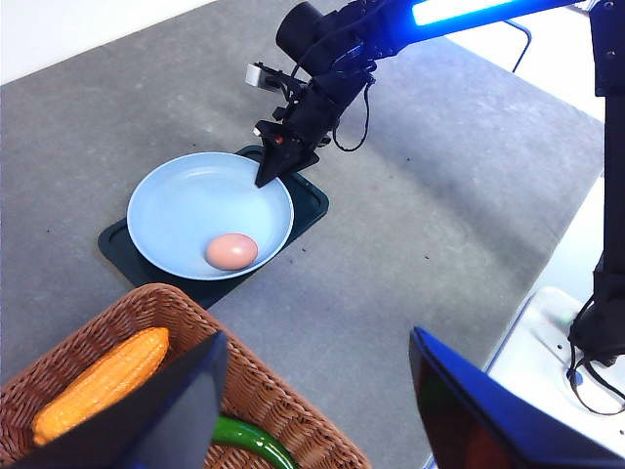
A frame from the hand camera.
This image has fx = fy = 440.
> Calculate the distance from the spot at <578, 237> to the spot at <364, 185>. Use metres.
Roughly 0.336m.
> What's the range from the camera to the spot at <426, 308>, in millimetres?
Roughly 564mm.
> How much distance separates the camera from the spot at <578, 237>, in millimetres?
Roughly 681mm.
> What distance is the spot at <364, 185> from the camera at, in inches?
Roughly 26.7in.
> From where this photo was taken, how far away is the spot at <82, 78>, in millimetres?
Roughly 727mm.
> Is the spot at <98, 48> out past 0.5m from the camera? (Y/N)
Y.
